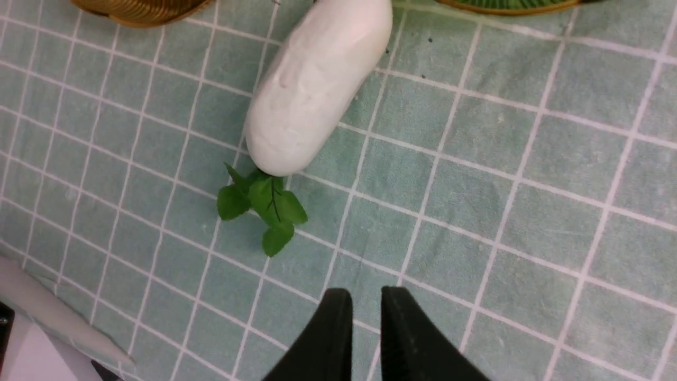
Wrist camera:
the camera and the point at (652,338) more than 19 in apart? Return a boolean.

false

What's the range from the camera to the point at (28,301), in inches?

It's 16.9 in away.

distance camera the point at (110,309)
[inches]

Depth: 16.0 in.

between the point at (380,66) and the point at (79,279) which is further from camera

That's the point at (79,279).

